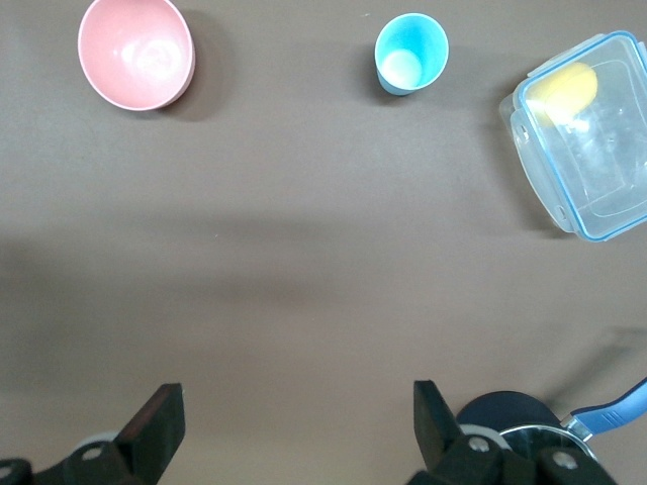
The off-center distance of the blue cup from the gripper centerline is one hundred seventeen millimetres right.
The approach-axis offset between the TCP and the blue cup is three hundred thirty-five millimetres.
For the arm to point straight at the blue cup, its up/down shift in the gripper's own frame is two hundred sixty-one millimetres up.
